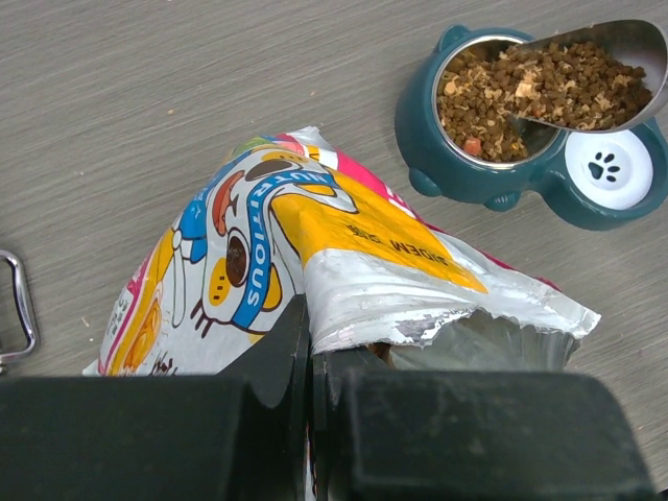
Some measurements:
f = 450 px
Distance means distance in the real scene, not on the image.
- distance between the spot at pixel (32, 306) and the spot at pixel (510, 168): 17.6 in.
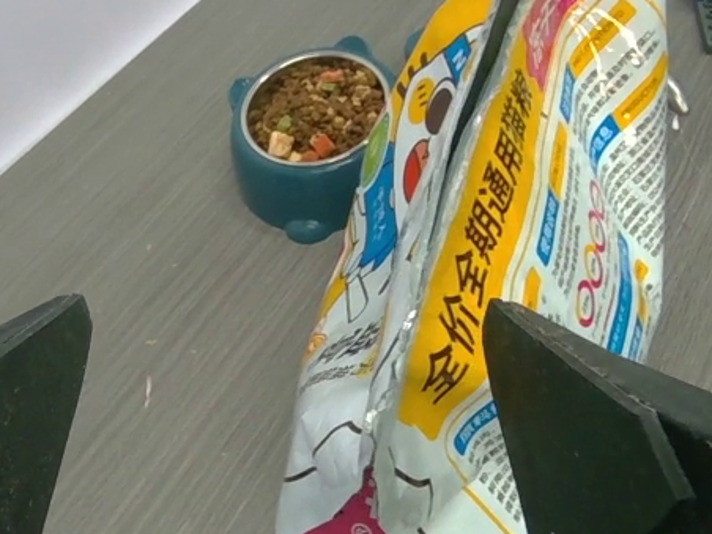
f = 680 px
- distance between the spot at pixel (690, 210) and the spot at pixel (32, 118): 24.7 in.
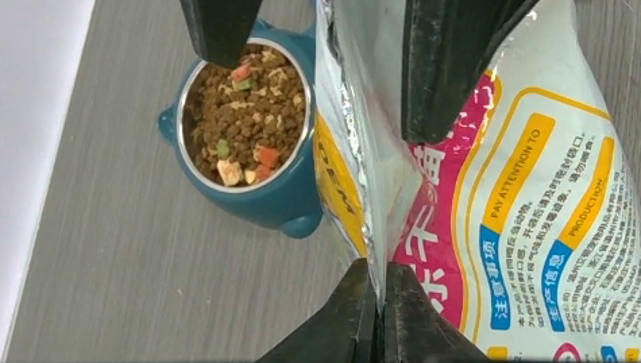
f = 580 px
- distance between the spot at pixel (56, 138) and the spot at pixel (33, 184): 2.2 in.
